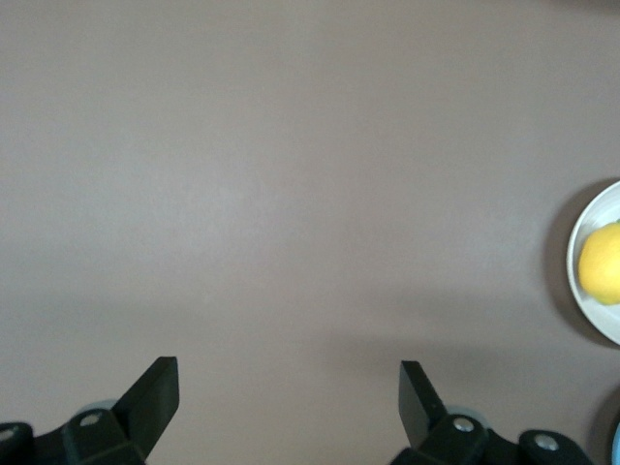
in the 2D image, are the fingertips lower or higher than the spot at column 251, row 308 Lower
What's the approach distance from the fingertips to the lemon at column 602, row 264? 20.8cm
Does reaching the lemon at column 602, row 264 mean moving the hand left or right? Right
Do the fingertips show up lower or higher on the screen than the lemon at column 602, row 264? Lower
